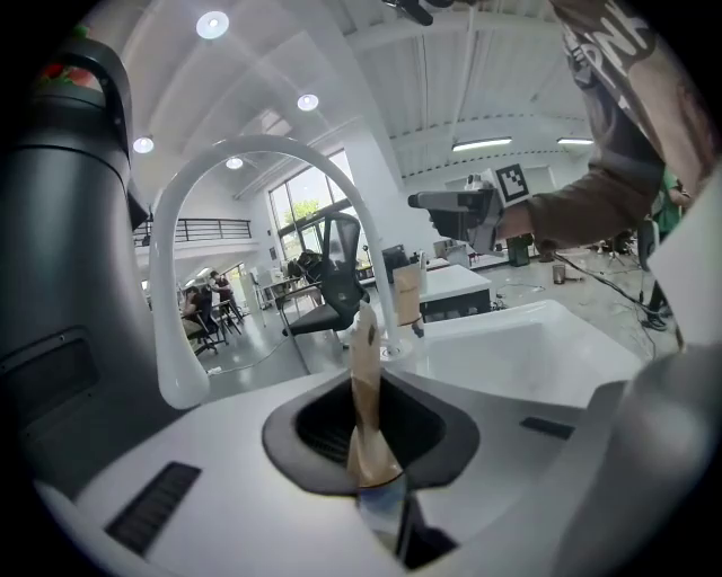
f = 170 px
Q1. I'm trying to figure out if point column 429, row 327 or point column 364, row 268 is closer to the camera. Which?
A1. point column 429, row 327

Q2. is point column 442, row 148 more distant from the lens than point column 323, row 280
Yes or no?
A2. yes

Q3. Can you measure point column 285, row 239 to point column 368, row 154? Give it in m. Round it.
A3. 4.0

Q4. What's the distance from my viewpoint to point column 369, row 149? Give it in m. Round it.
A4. 4.1

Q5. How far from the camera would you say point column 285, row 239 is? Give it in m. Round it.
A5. 5.9

